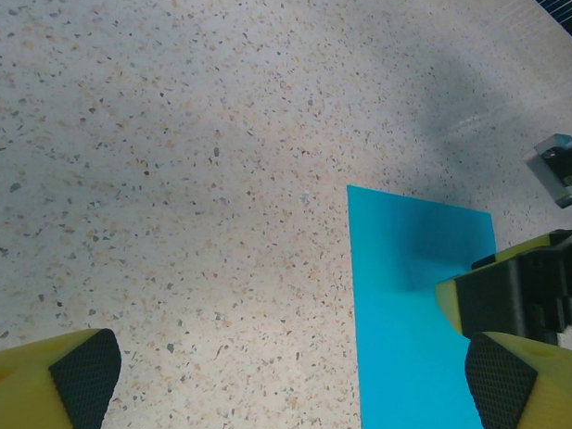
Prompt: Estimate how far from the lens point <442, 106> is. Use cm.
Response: 34.6

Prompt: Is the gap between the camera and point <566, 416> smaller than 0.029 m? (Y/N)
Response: N.

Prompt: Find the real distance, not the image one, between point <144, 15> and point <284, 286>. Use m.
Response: 0.171

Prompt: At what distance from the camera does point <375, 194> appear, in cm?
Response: 27.0

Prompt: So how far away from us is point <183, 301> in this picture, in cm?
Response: 17.8

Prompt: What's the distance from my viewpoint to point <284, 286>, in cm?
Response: 21.0

